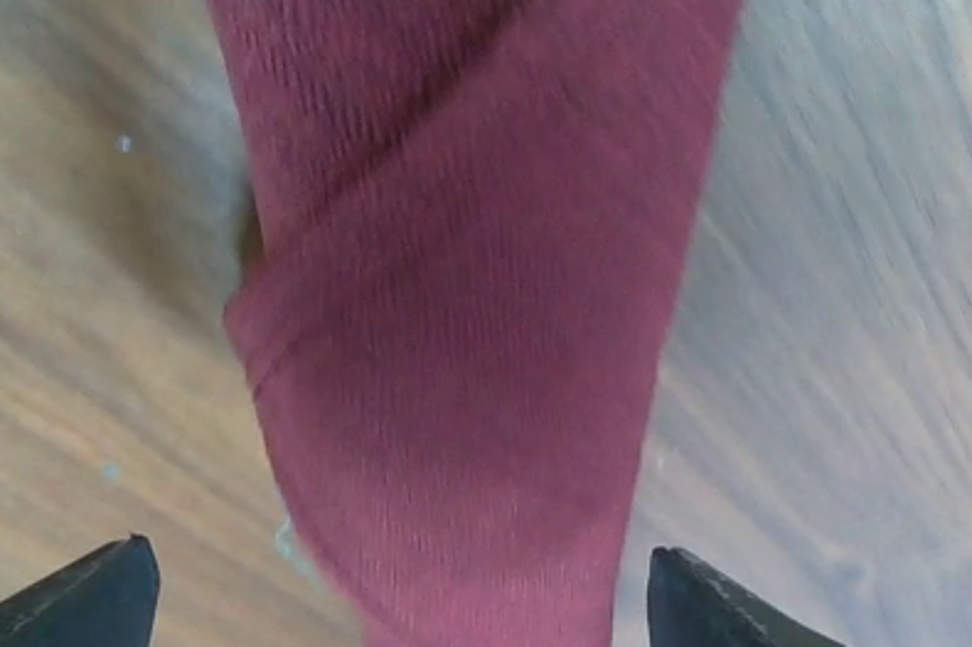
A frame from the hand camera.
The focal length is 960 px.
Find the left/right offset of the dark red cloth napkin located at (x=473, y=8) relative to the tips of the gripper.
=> 1 cm to the right
